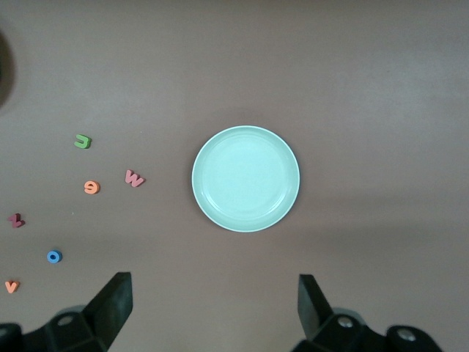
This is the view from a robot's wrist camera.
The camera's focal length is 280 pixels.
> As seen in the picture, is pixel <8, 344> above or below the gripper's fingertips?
Below
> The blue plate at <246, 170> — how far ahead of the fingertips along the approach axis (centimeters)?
38.4 centimeters
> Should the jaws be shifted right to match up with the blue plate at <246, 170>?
Yes
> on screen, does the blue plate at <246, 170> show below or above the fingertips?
Above
